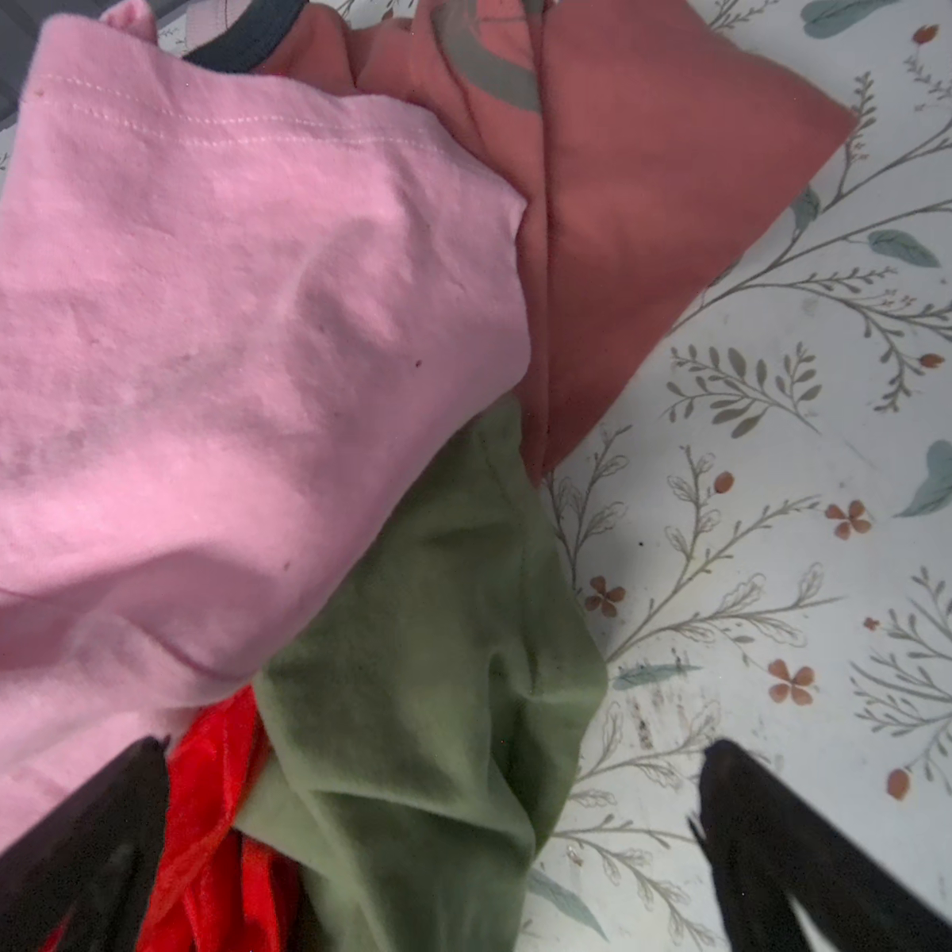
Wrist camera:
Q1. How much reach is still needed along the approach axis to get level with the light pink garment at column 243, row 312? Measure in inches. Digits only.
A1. 3.3

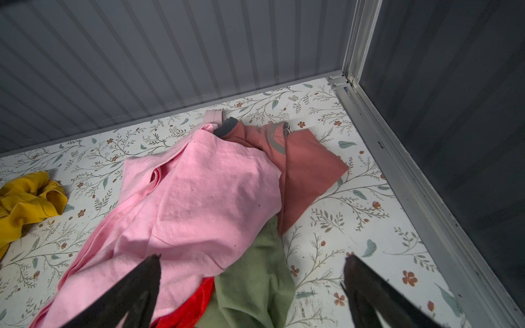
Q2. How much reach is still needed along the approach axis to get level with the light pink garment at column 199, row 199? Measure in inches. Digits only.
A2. 4.6

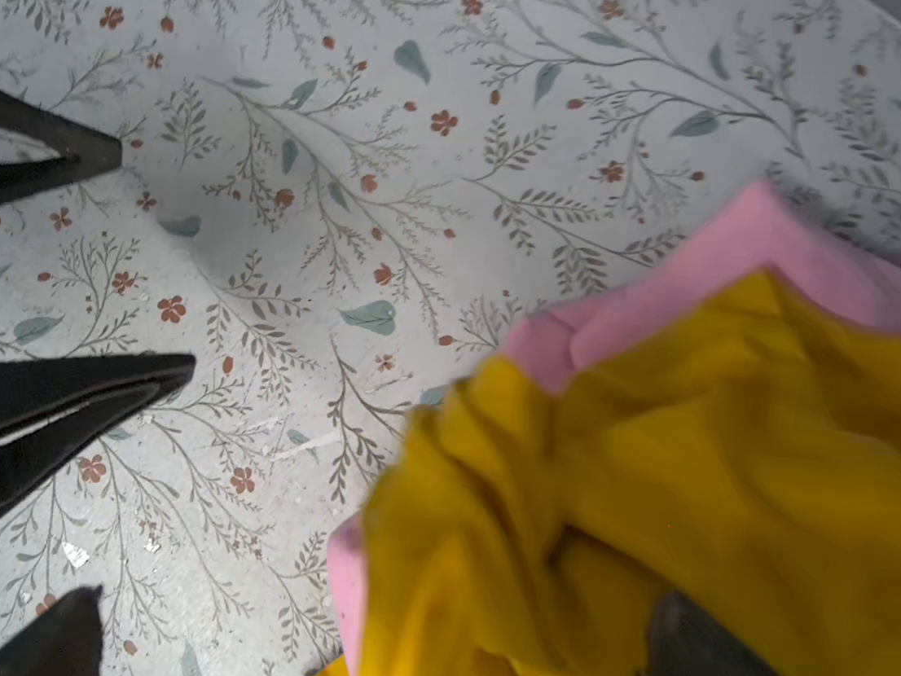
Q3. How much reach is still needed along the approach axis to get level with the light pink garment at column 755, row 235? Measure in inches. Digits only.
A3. 6.7

